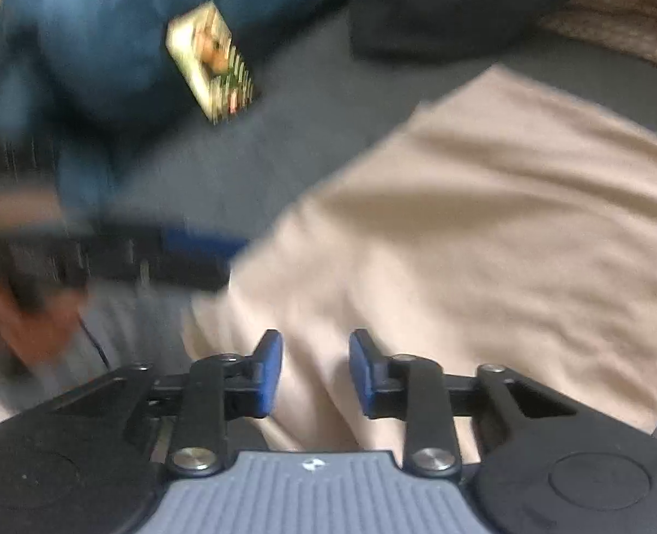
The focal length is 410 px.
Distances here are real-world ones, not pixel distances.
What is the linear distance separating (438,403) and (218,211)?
0.350 metres

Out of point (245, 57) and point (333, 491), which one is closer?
point (333, 491)

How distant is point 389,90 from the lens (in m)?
0.370

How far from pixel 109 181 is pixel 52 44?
0.740 ft

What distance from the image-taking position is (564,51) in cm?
28.7

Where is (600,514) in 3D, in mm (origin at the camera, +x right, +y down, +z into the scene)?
(39, 35, 40)

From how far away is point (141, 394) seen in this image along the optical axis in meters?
0.074

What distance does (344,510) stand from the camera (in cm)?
4.9

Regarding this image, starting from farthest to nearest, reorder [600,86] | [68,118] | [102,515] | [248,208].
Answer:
[68,118] → [248,208] → [600,86] → [102,515]

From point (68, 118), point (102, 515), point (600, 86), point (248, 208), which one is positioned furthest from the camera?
point (68, 118)

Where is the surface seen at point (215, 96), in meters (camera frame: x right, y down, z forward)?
(-0.142, -0.213, 0.468)

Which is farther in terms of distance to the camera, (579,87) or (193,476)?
(579,87)

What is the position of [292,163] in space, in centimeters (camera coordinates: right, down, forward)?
(-3.4, -9.8, 37.9)

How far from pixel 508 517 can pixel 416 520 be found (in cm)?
1.3

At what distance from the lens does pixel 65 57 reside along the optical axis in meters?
0.415

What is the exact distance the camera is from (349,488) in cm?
5.3

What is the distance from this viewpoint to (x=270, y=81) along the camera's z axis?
0.499 metres

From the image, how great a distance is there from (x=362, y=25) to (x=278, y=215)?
247 millimetres

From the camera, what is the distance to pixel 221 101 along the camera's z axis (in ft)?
1.548

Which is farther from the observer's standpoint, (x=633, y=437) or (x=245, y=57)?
(x=245, y=57)

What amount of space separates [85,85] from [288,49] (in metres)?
0.297

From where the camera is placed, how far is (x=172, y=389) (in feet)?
0.267

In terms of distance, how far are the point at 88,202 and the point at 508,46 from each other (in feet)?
1.802
